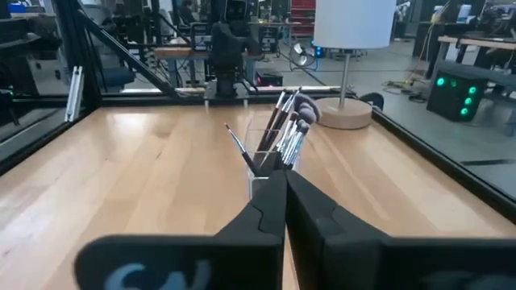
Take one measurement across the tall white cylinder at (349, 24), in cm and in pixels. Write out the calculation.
Physical size ≈ 14.9 cm
Edges: (315, 24), (392, 24)
Size in pixels = 392 - 315 = 77 px
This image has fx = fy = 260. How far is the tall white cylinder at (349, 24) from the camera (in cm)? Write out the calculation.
Depth = focal length * physical size / size in pixels = 260 * 14.9 / 77 = 50.3 cm
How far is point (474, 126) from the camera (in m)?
2.980
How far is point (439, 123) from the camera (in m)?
3.055
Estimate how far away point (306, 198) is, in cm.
8.0
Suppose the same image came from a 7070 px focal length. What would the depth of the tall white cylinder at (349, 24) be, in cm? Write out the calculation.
Depth = focal length * physical size / size in pixels = 7070 * 14.9 / 77 = 1368.1 cm
